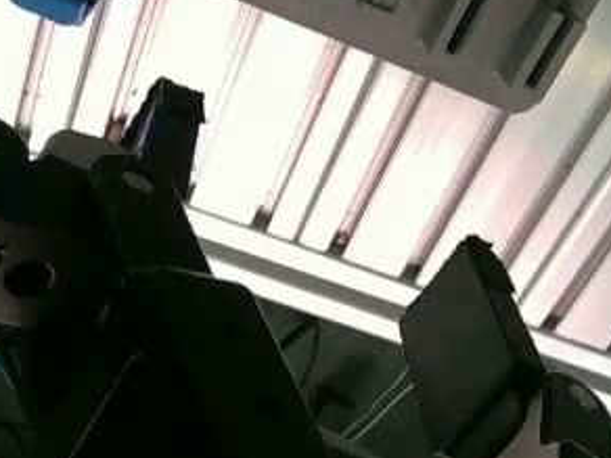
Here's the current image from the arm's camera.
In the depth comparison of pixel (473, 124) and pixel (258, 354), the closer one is pixel (258, 354).
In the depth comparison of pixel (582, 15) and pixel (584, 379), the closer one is pixel (582, 15).
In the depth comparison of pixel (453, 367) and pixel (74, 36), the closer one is pixel (453, 367).
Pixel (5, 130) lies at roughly 10.4 centimetres from the camera.
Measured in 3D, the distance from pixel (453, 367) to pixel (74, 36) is 27.9 centimetres.
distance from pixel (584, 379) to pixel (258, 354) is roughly 40.7 centimetres
